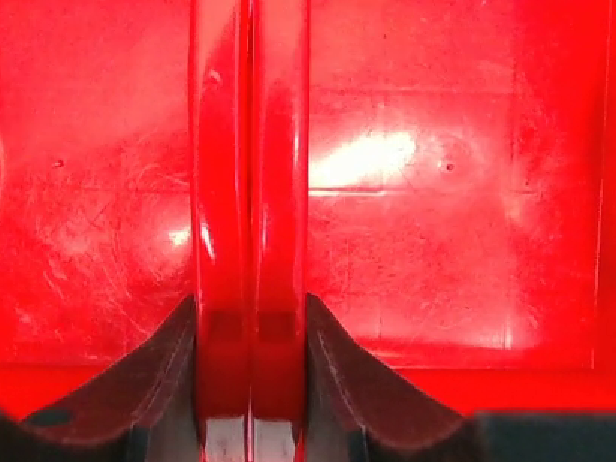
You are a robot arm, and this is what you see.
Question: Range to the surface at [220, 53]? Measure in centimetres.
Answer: 10.7 centimetres

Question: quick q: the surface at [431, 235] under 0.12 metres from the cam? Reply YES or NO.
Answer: NO

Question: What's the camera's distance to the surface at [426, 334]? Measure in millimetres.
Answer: 192 millimetres

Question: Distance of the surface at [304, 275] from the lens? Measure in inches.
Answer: 4.4 inches

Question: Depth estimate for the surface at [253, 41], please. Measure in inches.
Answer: 4.3 inches

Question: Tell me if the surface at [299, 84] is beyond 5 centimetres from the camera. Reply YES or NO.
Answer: YES

